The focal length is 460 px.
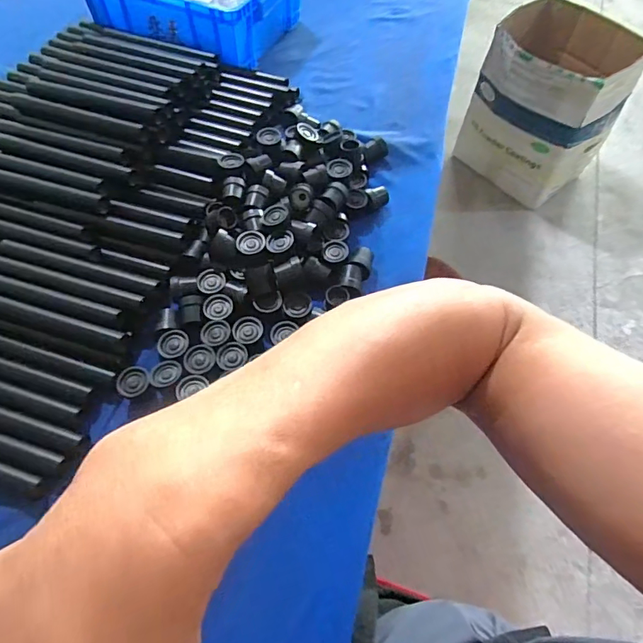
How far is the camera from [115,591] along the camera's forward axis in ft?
0.425

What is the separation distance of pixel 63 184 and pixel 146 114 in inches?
5.85

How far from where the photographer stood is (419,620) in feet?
1.612

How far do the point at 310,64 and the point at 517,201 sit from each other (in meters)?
0.975

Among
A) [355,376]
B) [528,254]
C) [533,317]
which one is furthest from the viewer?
[528,254]

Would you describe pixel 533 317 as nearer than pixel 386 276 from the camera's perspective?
Yes

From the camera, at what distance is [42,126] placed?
65.7 cm

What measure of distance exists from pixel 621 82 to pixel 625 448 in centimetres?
147.8

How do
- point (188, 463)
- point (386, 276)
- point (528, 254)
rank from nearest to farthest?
point (188, 463)
point (386, 276)
point (528, 254)

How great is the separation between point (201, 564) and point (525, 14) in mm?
1771

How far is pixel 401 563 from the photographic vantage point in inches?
42.89

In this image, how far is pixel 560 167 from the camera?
1398mm

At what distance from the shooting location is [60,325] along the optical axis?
0.551 metres

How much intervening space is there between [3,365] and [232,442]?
503 mm

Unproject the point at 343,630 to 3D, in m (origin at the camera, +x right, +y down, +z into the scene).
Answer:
(0.022, 0.301, 0.467)

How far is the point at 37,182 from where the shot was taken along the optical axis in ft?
2.042

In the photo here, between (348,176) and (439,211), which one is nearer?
(348,176)

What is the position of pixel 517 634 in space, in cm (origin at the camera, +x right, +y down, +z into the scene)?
(19.8, 31.5, 48.1)

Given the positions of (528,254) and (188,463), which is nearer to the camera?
(188,463)

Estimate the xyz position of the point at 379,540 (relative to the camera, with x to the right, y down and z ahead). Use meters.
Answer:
(0.136, 0.511, 1.104)

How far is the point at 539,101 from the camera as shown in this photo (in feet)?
4.175

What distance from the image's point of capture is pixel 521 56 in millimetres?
1235

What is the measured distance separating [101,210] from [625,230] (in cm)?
155.8
